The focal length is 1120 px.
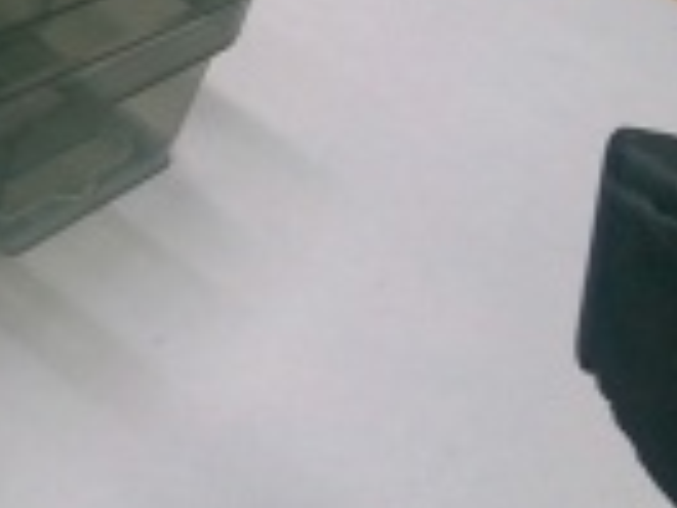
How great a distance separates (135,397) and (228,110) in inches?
3.71

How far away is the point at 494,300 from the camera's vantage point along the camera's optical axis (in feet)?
0.870

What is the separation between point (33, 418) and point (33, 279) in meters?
0.032

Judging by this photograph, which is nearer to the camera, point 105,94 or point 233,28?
point 105,94

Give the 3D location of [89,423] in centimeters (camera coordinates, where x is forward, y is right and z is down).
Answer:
(19.7, -4.4, 3.0)

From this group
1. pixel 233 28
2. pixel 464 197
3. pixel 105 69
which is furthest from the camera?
pixel 464 197

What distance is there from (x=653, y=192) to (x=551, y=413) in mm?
159

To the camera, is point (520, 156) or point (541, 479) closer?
point (541, 479)

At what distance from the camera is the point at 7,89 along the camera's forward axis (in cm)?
17.7

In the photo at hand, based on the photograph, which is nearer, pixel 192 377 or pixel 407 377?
pixel 192 377

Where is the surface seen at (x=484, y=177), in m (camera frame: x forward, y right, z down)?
(0.297, 0.035, -0.020)

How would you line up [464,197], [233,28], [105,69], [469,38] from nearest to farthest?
[105,69], [233,28], [464,197], [469,38]

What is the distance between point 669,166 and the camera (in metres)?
0.094

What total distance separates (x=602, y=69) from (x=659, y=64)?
25mm

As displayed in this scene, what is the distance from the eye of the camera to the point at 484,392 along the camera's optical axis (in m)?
0.244

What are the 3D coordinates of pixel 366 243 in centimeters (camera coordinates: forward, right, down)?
(26.1, 0.5, -0.3)

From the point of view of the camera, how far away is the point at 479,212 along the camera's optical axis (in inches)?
11.23

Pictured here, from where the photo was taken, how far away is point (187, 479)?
19.9 centimetres

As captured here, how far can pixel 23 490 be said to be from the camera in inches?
7.20

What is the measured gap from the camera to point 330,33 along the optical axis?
1.041 ft

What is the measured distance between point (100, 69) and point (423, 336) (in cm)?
9.3

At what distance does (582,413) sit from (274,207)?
76mm

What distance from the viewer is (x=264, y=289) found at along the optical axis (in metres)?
0.238
